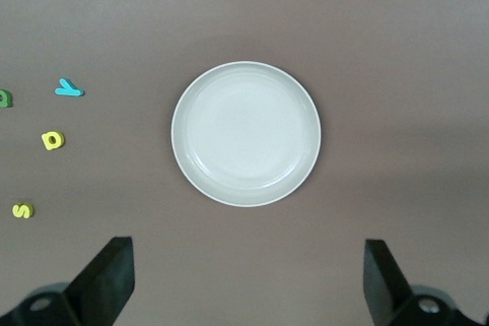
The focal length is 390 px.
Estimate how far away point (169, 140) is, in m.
0.550
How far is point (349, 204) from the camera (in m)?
0.562
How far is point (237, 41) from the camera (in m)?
0.526
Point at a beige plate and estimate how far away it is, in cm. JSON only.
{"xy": [247, 135], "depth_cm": 54.1}
